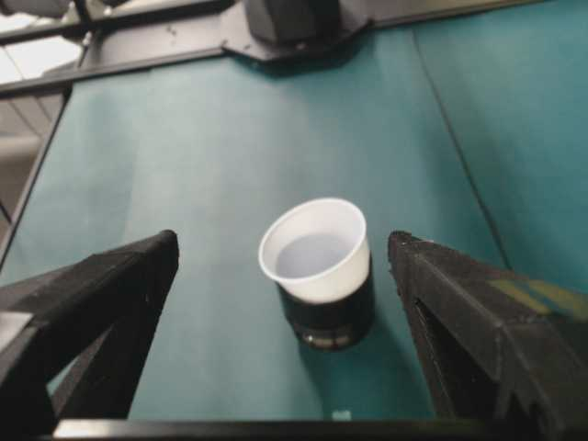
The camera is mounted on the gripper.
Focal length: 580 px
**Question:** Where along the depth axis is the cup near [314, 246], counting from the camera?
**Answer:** 437 mm

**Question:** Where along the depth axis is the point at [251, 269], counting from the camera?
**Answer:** 507 mm

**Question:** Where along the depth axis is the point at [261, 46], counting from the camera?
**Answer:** 736 mm

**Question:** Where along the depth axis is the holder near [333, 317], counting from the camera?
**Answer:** 406 mm

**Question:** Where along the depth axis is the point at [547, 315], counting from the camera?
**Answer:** 70 mm

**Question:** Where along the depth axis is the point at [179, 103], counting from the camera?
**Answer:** 712 mm

